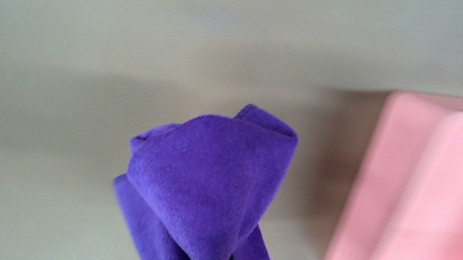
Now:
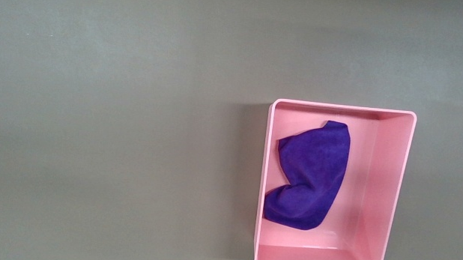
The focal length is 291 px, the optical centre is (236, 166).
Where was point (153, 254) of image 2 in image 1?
out of view
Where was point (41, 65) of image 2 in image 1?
out of view
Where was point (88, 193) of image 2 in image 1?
[89, 219]
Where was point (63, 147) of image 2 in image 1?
[37, 154]
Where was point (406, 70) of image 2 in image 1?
out of view
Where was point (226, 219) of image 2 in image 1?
[291, 249]
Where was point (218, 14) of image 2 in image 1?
out of view
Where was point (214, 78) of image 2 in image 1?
[309, 42]
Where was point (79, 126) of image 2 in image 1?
[61, 121]
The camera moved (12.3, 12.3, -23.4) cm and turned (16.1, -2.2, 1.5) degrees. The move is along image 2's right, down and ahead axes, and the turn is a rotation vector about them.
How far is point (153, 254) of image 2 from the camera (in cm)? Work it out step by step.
In image 1: out of view, so can't triangulate
Depth: about 62.5 cm
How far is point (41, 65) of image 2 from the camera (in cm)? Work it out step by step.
In image 1: out of view, so can't triangulate
Depth: about 52.7 cm
